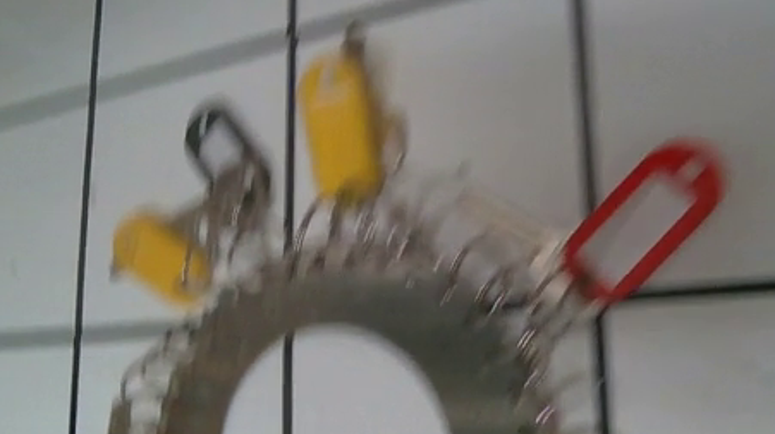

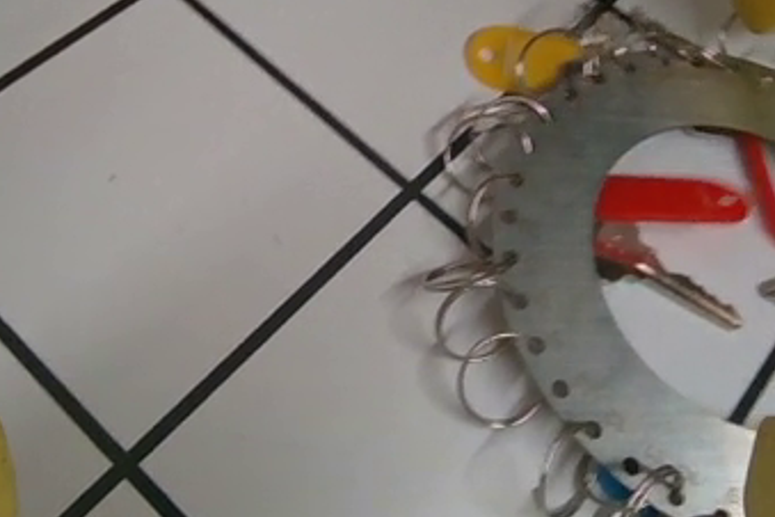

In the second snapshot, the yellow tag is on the right.
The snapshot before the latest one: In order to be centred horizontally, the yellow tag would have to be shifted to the right.
